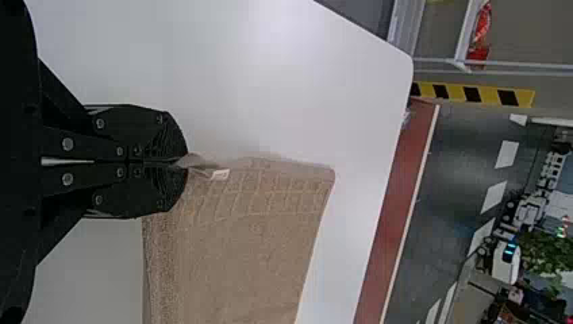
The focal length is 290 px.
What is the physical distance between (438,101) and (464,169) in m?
2.522

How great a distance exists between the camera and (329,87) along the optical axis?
0.408 metres

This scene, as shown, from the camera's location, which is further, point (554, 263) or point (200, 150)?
point (554, 263)

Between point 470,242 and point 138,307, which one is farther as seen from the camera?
point 470,242

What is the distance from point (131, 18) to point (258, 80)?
13.5cm

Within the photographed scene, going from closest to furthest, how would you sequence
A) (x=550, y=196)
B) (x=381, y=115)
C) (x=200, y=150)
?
(x=200, y=150)
(x=381, y=115)
(x=550, y=196)

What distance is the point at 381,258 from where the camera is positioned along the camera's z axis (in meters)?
2.818

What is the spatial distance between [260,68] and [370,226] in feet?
1.330

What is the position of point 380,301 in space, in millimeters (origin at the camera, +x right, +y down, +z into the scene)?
(994, 1498, 3086)

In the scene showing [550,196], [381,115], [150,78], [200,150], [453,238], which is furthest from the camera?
[550,196]

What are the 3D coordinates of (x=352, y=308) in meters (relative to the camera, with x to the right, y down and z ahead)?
(0.140, 0.317, 0.624)

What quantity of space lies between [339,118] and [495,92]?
1.785 metres

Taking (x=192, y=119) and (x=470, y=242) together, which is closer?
(x=192, y=119)

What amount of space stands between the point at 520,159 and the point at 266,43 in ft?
33.339

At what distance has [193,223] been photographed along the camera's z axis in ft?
1.008

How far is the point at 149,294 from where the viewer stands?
29.2 cm

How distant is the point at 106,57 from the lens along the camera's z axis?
228 mm

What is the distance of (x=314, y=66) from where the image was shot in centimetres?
37.9

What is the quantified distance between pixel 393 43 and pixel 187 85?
1.905 metres

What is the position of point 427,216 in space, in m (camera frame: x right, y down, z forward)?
(1.691, 0.671, 3.493)

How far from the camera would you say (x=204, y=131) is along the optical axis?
0.299 m

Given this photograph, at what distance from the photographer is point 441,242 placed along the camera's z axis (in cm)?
422.3

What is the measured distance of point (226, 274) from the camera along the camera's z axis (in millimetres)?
356
